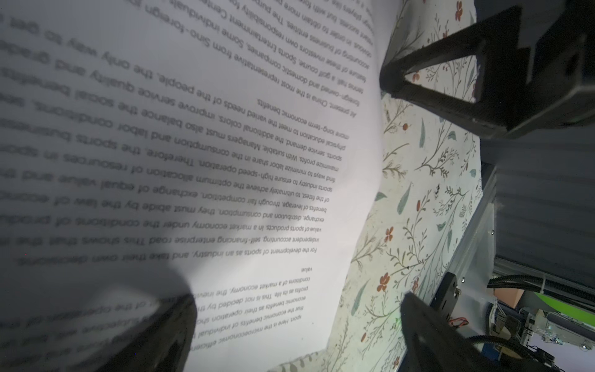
Q1. is it lined up with the printed slanted sheet located at (193, 161) within 40 millimetres or not
(yes/no)
A1. No.

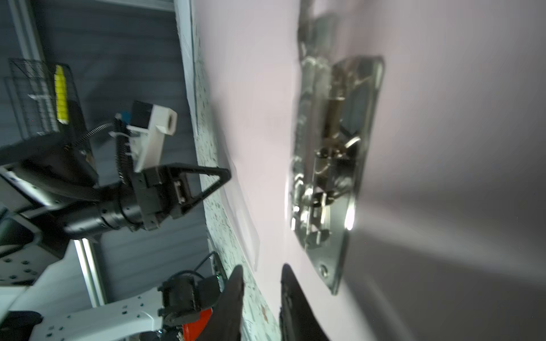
Q2. is it lined up with the metal clip located at (327, 165) within 40 millimetres or not
(yes/no)
A2. No.

